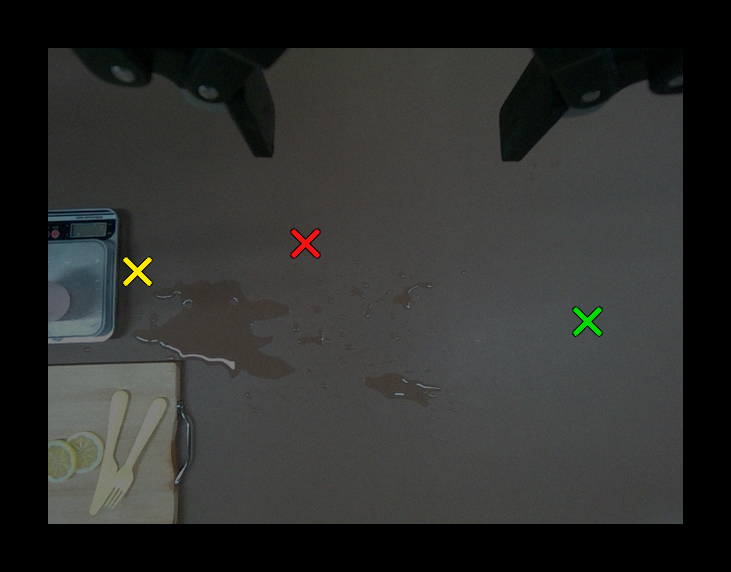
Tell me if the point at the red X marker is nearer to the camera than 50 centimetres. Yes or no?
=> no
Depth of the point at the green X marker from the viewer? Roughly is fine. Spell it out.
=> fifty-nine centimetres
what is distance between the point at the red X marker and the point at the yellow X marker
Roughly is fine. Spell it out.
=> twenty-seven centimetres
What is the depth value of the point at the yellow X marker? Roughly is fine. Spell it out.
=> sixty centimetres
